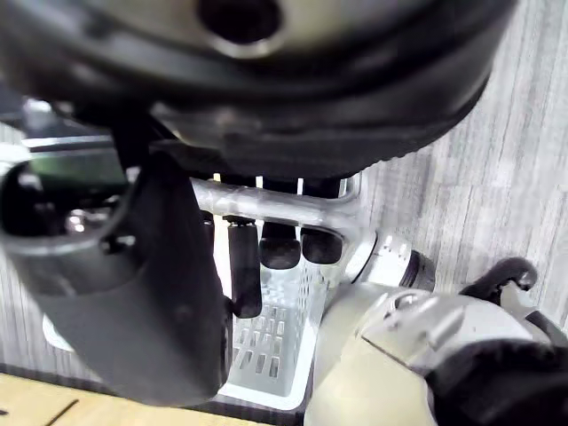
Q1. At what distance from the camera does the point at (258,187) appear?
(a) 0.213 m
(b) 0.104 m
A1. (b) 0.104 m

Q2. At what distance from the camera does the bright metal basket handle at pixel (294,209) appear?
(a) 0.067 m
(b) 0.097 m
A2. (b) 0.097 m

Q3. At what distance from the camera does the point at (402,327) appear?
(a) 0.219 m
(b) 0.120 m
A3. (b) 0.120 m

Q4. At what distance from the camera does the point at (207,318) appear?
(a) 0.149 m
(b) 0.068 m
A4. (b) 0.068 m

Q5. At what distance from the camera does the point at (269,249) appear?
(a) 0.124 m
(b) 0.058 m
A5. (a) 0.124 m

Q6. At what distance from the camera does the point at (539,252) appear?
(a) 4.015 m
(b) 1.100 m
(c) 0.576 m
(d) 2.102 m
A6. (c) 0.576 m

